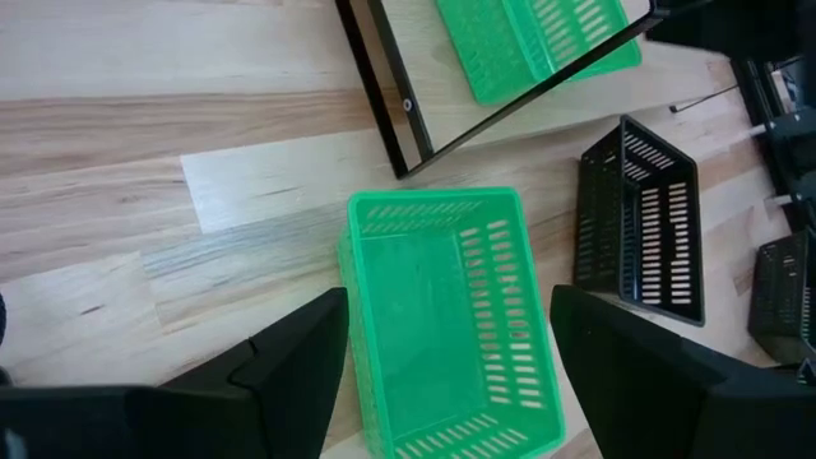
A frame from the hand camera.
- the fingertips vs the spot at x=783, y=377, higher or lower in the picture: Higher
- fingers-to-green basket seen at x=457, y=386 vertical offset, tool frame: Down: 14 cm
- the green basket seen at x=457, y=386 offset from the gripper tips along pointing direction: 13 cm
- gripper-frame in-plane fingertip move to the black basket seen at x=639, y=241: Right: 21 cm / down: 9 cm
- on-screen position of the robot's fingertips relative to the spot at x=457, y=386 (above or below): Above
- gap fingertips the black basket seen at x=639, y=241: 35 cm
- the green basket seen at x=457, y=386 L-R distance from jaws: Right: 2 cm
